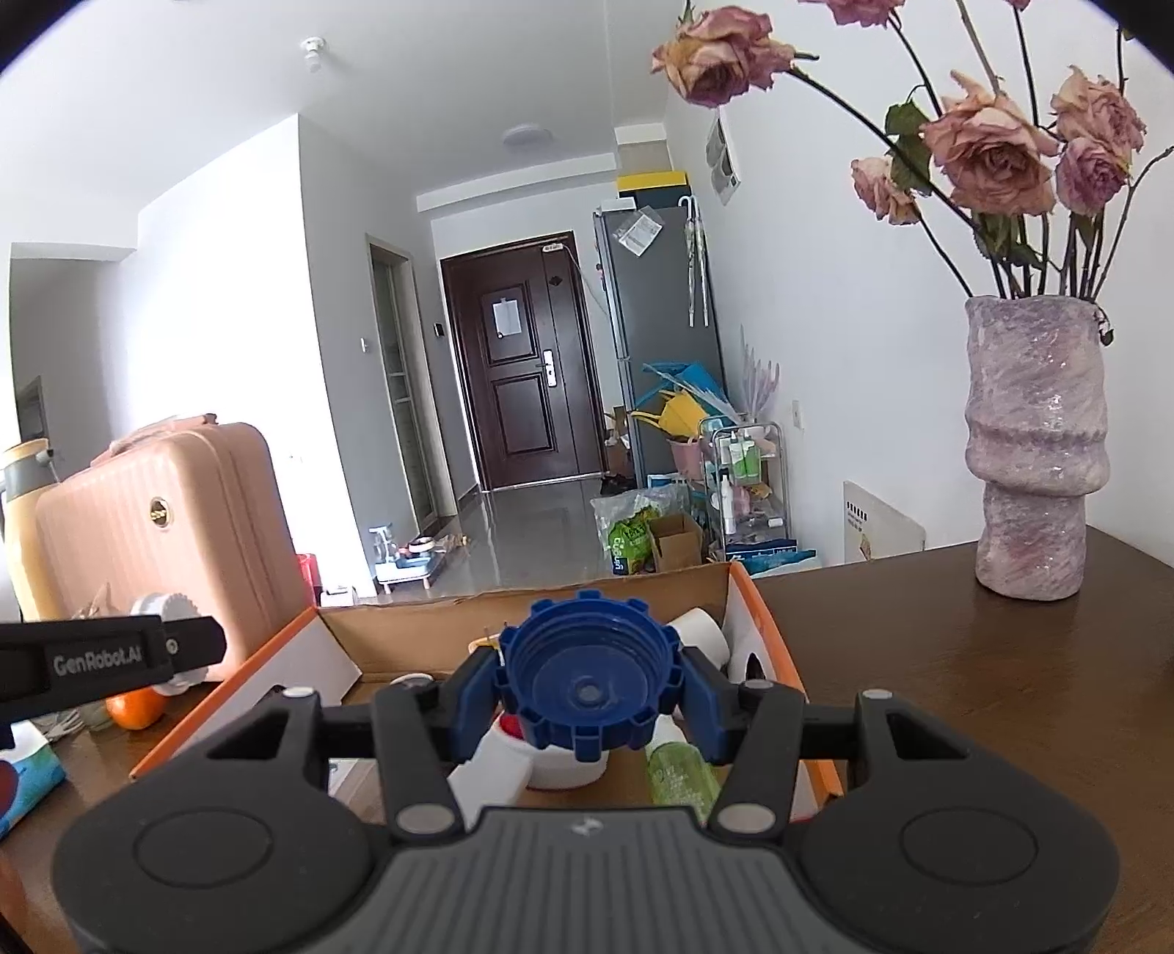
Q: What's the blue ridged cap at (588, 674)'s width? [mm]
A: approx. 46 millimeters
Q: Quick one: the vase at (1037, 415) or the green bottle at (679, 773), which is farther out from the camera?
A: the vase
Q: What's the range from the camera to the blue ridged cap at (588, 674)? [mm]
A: approx. 144 millimeters
